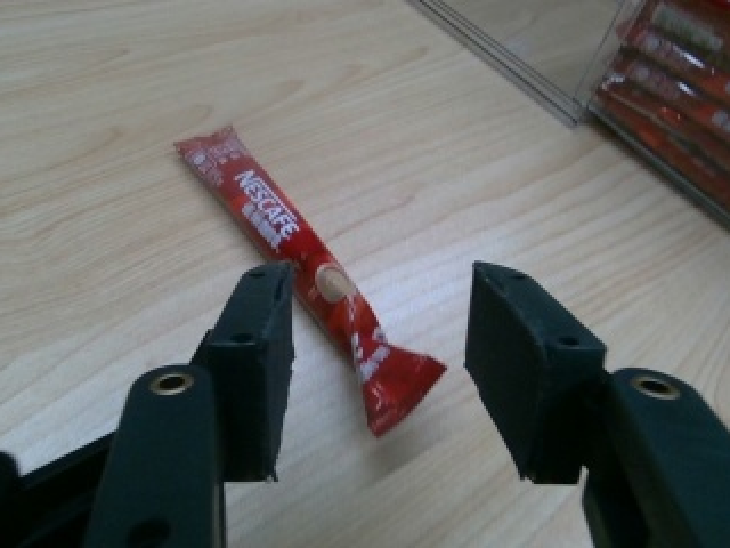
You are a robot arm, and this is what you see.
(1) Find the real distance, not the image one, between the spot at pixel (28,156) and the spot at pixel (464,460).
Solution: roughly 19.9 centimetres
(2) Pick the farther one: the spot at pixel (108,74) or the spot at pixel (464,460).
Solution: the spot at pixel (108,74)
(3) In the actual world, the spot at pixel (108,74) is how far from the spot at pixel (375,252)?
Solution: roughly 16.1 centimetres
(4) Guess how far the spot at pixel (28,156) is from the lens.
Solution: roughly 19.1 centimetres
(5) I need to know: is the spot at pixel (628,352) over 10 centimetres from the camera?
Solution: yes
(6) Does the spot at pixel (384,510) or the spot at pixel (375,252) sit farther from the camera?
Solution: the spot at pixel (375,252)
